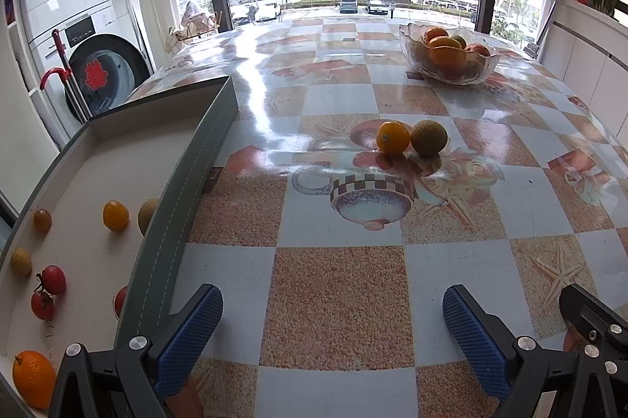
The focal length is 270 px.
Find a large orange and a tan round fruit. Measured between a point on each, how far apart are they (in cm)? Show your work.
Large orange: at (393, 138), depth ≈ 16.9 cm
Tan round fruit: at (429, 136), depth ≈ 16.6 cm
Gap in the image plane ≈ 2.5 cm
Depth gap = 16.9 - 16.6 = 0.3 cm
Distance = √(gap in the image plane² + depth gap²) = √(2.5² + 0.3²) = 2.5 cm
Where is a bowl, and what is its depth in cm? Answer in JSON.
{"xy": [455, 66], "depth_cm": 23.0}
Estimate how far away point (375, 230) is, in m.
0.141
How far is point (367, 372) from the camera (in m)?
0.095
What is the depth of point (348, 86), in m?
0.251
